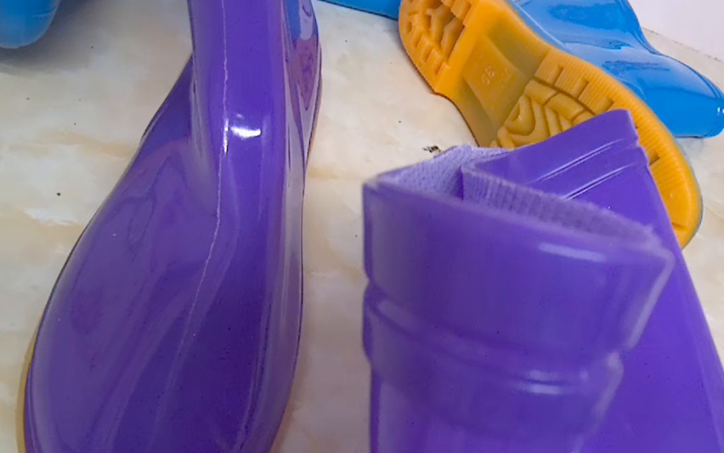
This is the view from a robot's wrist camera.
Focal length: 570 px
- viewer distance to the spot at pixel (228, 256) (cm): 17.8
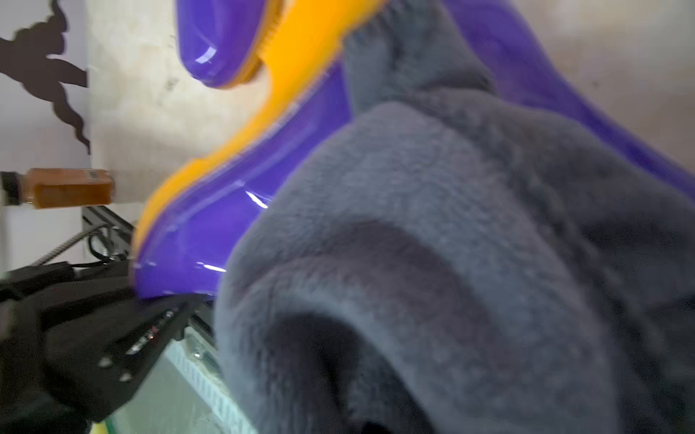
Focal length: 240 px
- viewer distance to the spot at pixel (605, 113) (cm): 9.5
